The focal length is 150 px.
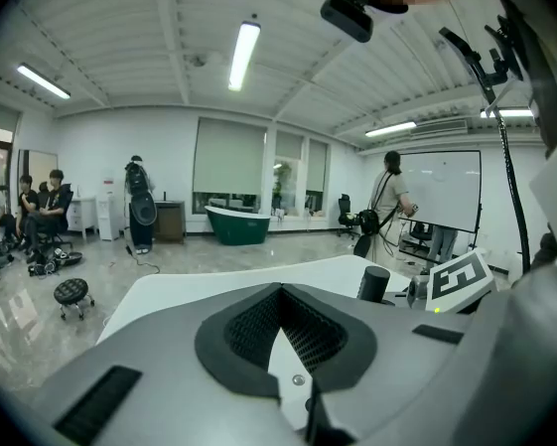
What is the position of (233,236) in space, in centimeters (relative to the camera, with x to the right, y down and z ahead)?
(-80.9, 25.8, 267.4)

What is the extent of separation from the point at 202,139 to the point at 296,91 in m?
2.12

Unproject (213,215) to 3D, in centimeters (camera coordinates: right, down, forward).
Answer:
(-112.0, -12.8, 249.2)

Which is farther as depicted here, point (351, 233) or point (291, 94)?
point (351, 233)

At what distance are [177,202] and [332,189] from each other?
12.707 feet

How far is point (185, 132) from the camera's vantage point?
98.84 inches

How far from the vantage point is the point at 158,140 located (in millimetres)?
2317

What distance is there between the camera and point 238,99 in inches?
96.44

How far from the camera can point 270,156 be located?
330.3 cm

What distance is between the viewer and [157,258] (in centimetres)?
183.2

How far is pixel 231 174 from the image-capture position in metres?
3.17

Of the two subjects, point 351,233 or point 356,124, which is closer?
point 356,124

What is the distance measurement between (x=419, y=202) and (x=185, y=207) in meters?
4.04

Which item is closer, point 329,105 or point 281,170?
point 329,105

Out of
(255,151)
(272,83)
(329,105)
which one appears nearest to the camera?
(272,83)

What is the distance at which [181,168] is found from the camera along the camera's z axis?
8.774ft

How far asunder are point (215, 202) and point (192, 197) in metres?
0.53

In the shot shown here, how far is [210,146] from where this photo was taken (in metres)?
2.83

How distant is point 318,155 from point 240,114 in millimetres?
2293

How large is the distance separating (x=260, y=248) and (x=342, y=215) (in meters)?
2.58

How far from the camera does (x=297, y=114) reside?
9.801 ft

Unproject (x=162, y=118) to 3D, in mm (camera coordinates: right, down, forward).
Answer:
(-2424, -2107, 2218)

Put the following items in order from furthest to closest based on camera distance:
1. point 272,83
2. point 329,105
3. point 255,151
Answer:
point 255,151
point 329,105
point 272,83
